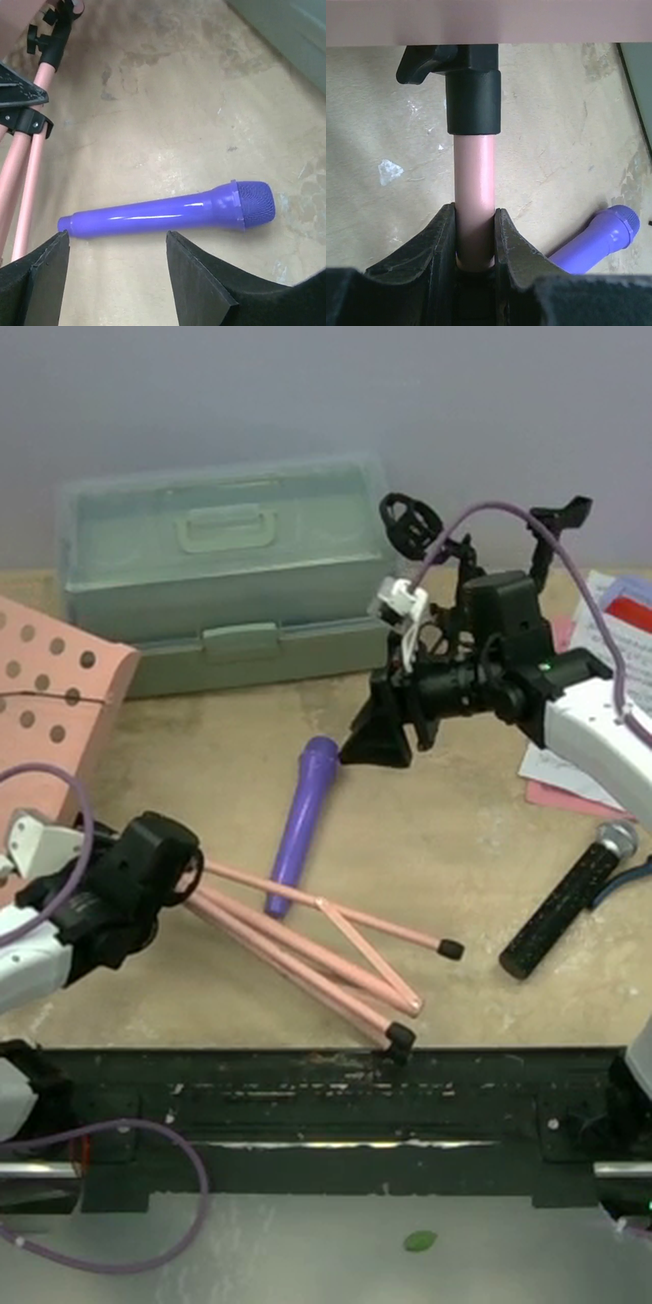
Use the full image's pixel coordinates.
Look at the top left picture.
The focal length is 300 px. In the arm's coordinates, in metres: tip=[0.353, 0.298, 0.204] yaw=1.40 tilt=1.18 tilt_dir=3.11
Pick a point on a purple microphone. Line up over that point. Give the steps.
Purple microphone: at (147, 216)
Where the gripper would land: (176, 270)
Offset right in the picture ≈ -0.021 m
Offset up in the picture ≈ 0.052 m
Picture right, in the arm's axes = (cos(yaw), sin(yaw)) = (cos(1.40), sin(1.40)) = (0.170, 0.985)
Picture up, in the arm's axes = (-sin(yaw), cos(yaw)) = (-0.985, 0.170)
Move = offset right × picture right + offset up × picture up = -0.021 × (0.170, 0.985) + 0.052 × (-0.985, 0.170) = (-0.055, -0.012) m
New position = tip + move = (0.353, 0.298) + (-0.055, -0.012) = (0.298, 0.286) m
Distance to move = √((-0.055)² + (-0.012)²) = 0.056 m
Lined up to begin with (within 0.02 m)? 0.056 ≥ 0.02, so no
